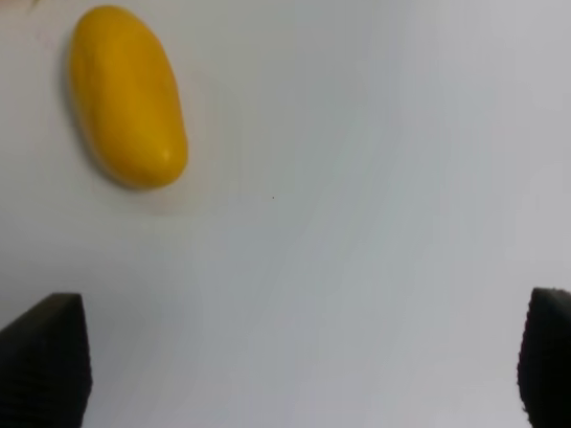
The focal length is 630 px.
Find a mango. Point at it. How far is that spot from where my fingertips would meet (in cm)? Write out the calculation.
Where the fingertips would meet: at (317, 342), depth ≈ 12.0 cm
Mango: at (126, 103), depth ≈ 32.8 cm
Forward = object depth - fingertip depth = 32.8 - 12.0 = 20.8 cm
Right of the fingertips ≈ -9.1 cm
Down from the fingertips ≈ -7.1 cm
Total distance = sqrt(forward^2 + right^2 + down^2) = sqrt(20.8^2 + (-9.1)^2 + (-7.1)^2) = 23.8 cm
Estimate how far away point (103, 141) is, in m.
0.328
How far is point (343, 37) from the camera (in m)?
0.398
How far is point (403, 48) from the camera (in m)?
0.399
